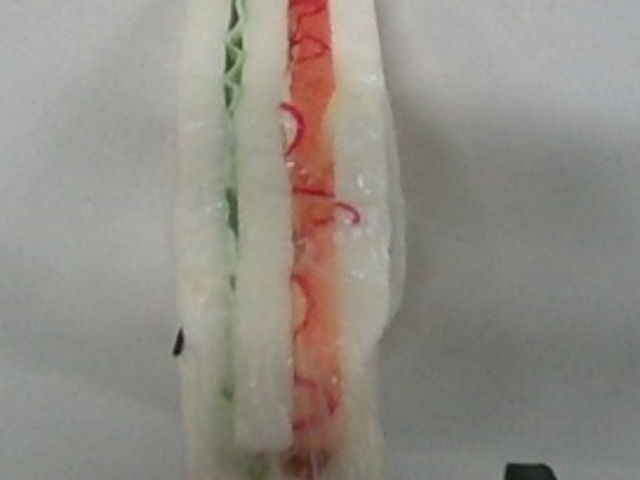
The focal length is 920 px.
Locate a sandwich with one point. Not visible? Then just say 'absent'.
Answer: <281, 238>
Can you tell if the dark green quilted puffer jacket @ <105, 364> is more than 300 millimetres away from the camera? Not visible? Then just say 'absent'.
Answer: absent
